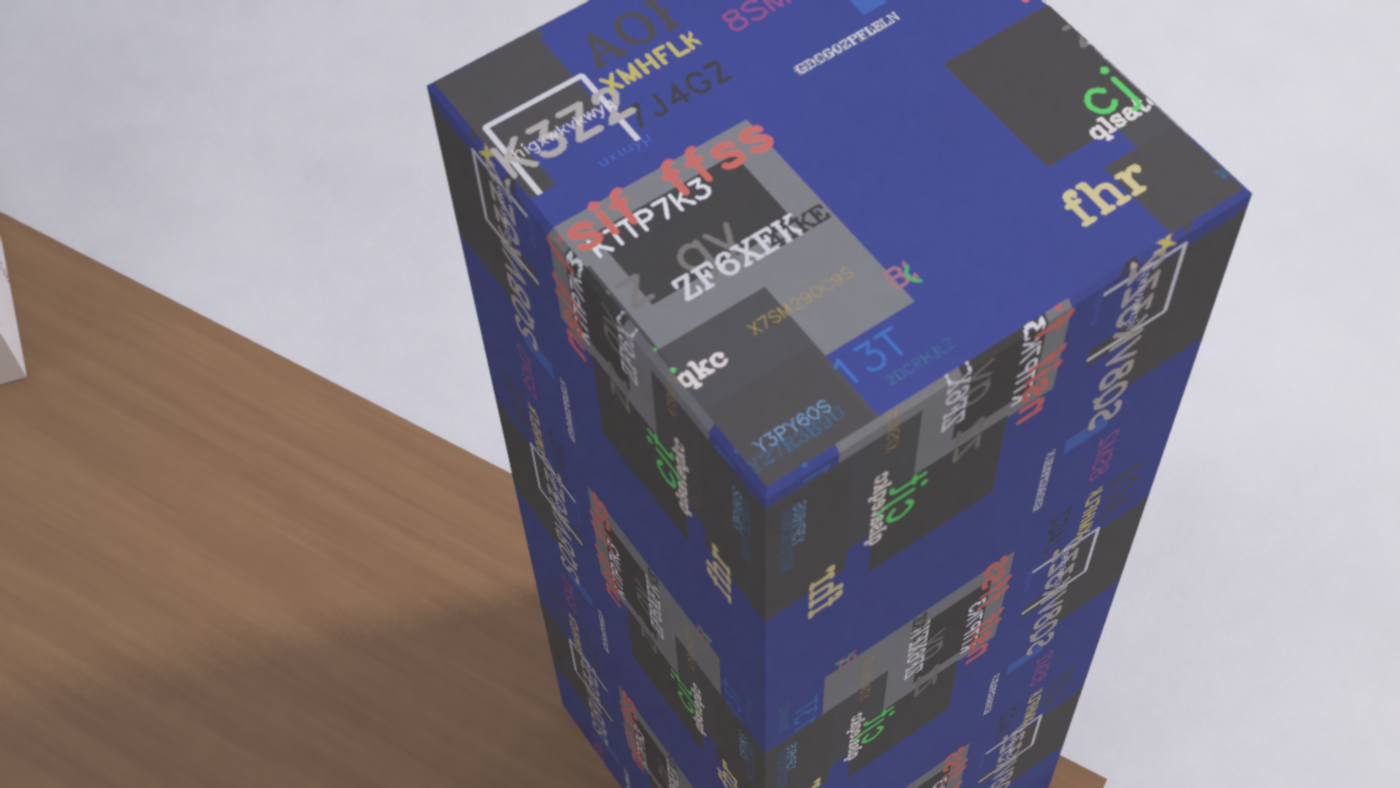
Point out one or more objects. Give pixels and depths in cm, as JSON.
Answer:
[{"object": "box", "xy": [829, 370], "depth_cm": 21.9}]

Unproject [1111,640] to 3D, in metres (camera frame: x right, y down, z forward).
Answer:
(0.087, 0.052, 0.415)

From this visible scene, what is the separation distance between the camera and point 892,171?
9.18 inches

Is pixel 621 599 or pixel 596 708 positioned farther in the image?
pixel 596 708

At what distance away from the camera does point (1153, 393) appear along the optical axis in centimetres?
26.1

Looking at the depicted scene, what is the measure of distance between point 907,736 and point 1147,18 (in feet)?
0.856

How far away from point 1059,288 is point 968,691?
0.106 metres

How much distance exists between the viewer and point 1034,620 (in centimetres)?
30.4

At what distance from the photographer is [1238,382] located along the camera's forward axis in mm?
447

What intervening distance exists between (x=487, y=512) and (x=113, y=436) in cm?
8.9

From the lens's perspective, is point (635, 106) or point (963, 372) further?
point (635, 106)

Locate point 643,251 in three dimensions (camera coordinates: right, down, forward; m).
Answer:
(-0.007, -0.016, 0.228)

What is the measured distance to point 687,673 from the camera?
0.289m

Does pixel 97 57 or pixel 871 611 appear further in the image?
pixel 97 57

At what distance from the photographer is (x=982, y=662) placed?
0.304m

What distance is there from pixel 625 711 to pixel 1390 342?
0.211 m

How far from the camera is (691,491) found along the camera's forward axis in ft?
0.771

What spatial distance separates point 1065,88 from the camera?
0.784 ft
